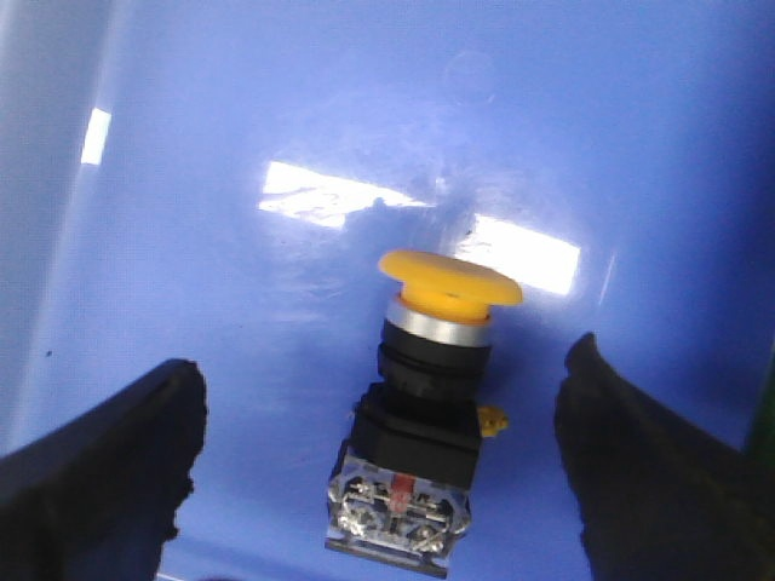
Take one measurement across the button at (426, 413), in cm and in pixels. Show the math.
Real size ≈ 4.0 cm
Edges: (361, 398), (499, 430)
Apparent size = sqrt((499 - 361)^2 + (430 - 398)^2) = 142 px
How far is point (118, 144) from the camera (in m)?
0.18
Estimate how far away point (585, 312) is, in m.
0.18
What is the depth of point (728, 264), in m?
0.17
